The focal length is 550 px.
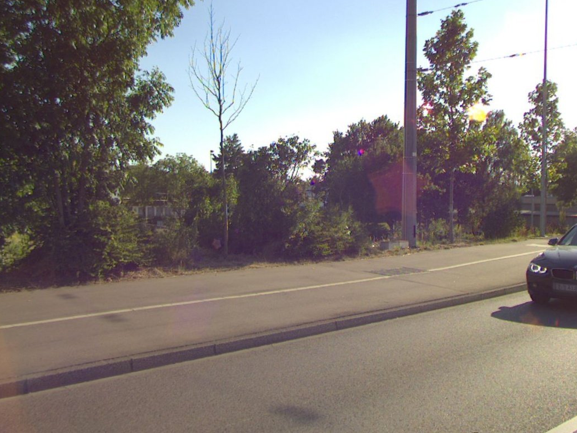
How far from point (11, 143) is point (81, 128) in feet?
4.37

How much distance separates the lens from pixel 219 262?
12089 millimetres

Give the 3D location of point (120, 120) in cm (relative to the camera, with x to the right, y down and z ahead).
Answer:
(-339, -186, 1093)

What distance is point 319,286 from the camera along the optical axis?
9.77 metres

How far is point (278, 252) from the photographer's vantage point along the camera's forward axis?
538 inches

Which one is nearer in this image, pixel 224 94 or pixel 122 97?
pixel 122 97

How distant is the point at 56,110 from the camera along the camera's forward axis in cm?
911

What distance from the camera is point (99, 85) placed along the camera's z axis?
9472 millimetres

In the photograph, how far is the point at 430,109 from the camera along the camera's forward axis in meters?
21.5

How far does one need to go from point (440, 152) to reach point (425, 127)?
4.64 feet

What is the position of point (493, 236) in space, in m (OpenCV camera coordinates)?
(8.42, 0.80, 23.34)

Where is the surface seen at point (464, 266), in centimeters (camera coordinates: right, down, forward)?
(420, 114, 1348)

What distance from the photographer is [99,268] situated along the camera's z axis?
31.9ft

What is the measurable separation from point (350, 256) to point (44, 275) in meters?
7.77

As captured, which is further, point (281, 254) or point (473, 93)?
point (473, 93)

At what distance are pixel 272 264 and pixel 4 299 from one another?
19.6 feet

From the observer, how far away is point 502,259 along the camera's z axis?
50.0ft

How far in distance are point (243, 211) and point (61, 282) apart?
17.5 ft

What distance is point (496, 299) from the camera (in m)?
9.87

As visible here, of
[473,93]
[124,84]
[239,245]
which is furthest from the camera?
[473,93]

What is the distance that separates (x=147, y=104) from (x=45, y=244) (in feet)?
10.6

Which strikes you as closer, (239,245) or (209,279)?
(209,279)

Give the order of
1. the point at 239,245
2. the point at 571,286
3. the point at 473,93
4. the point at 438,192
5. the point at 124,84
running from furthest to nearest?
the point at 438,192, the point at 473,93, the point at 239,245, the point at 124,84, the point at 571,286
